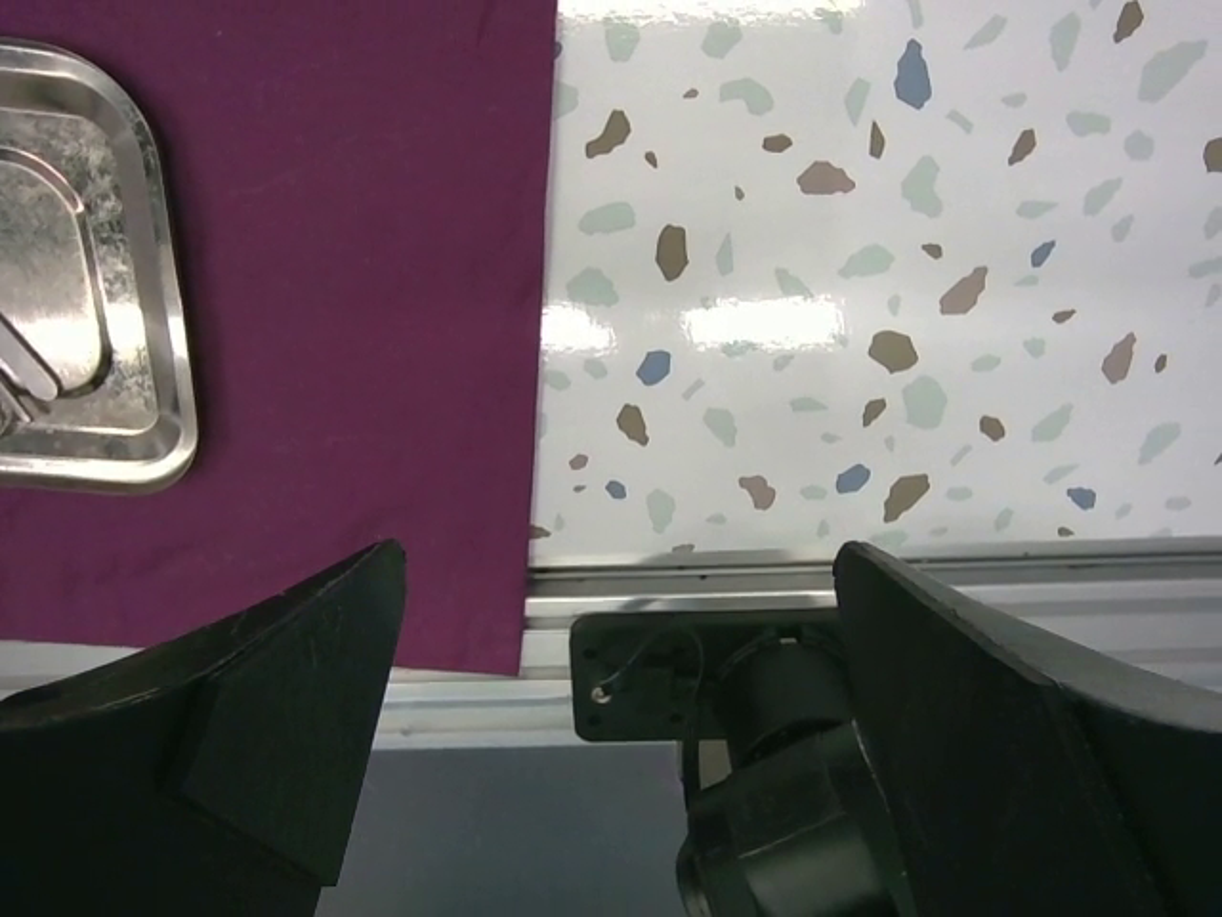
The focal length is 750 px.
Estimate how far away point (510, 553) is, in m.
0.336
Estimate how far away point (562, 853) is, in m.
0.417
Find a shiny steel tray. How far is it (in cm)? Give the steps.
Position in the image: (96, 367)
Edge pixels: (98, 69), (98, 488)
Apparent size = 488 - 69 = 419 px
Real size ≈ 16.1 cm
Distance = focal length * real size / apparent size = 750 * 16.1 / 419 = 28.8 cm
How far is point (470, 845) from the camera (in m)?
0.413
